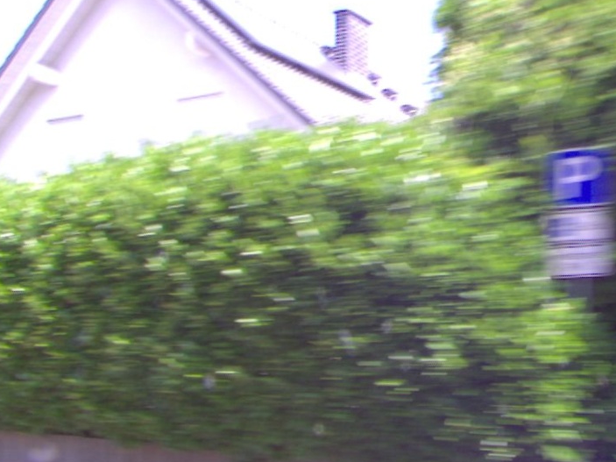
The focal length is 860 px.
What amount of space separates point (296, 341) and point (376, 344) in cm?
83

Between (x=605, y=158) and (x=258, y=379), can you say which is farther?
(x=258, y=379)

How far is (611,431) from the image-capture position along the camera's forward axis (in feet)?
19.5

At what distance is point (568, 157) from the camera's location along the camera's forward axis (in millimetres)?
6352

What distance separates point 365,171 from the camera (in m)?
6.64

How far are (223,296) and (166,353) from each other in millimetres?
840

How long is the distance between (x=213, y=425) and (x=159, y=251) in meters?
1.51

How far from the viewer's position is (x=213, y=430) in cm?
755

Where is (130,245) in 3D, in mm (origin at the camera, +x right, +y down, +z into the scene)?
(-1515, 140, 8030)

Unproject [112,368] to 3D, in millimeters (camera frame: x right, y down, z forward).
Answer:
(-1723, 1209, 8164)

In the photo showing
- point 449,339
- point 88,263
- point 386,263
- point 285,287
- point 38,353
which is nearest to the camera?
point 449,339

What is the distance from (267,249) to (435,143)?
5.07 feet

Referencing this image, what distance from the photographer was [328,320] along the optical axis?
6.70 metres

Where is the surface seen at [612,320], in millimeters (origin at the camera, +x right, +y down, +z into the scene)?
(2350, 650, 6376)

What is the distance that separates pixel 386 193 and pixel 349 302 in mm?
856

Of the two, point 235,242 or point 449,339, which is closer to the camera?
point 449,339

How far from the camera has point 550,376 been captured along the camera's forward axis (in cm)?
593

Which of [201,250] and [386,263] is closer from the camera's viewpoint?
[386,263]

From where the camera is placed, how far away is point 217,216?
7.32 meters

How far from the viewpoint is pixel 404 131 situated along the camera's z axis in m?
6.91

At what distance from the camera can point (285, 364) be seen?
23.0 feet

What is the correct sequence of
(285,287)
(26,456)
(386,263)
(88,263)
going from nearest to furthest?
(386,263), (285,287), (88,263), (26,456)

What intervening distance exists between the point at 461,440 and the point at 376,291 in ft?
4.15
